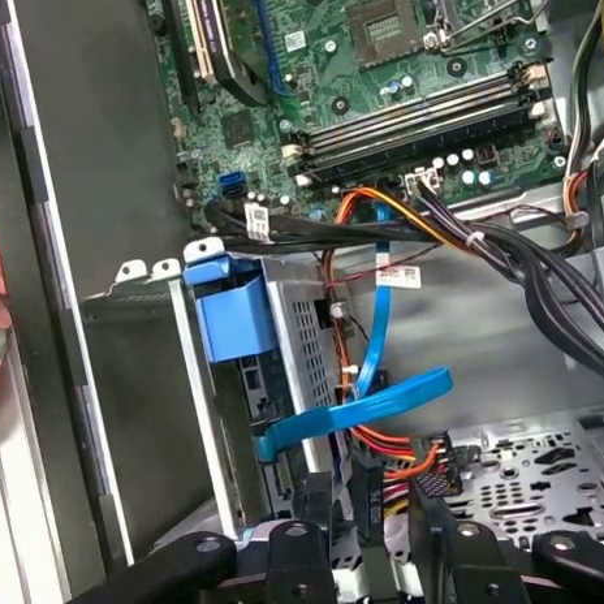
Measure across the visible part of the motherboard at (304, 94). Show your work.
Actual span ≈ 24.9 cm
Edge pixels: (168, 105), (546, 76)
Span in pixels = √((546 - 168)² + (105 - 76)²) = 379 px
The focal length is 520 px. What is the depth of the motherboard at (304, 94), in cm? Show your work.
Distance from the camera = focal length × actual span / span in pixels = 520 × 24.9 / 379 = 34.2 cm
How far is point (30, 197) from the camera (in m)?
0.208
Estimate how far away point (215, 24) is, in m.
0.279
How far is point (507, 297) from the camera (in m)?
0.329
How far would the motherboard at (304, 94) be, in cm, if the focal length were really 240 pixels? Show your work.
Distance from the camera = focal length × actual span / span in pixels = 240 × 24.9 / 379 = 15.8 cm
